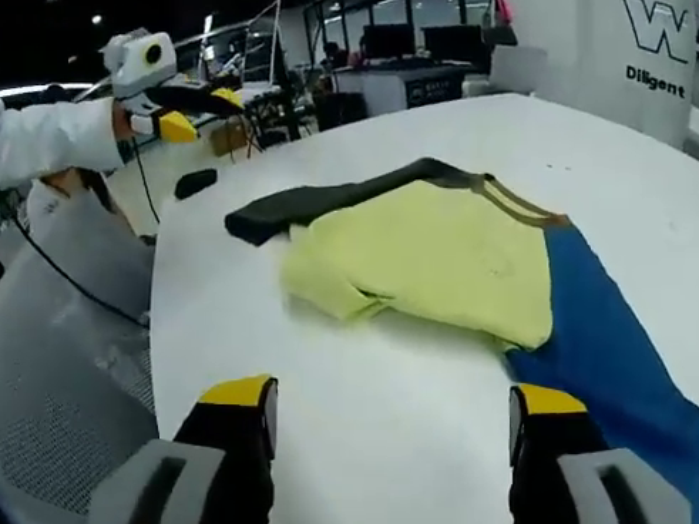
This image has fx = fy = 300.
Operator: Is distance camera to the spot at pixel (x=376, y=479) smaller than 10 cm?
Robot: nope
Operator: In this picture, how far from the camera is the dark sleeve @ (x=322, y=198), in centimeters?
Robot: 36.9 cm
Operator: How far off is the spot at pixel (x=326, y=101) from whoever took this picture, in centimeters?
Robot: 248.0 cm
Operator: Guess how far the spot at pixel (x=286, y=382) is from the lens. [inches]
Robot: 8.0 in
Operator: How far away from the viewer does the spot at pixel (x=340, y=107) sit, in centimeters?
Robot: 237.3 cm
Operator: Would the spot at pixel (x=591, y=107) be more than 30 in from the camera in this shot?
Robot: yep
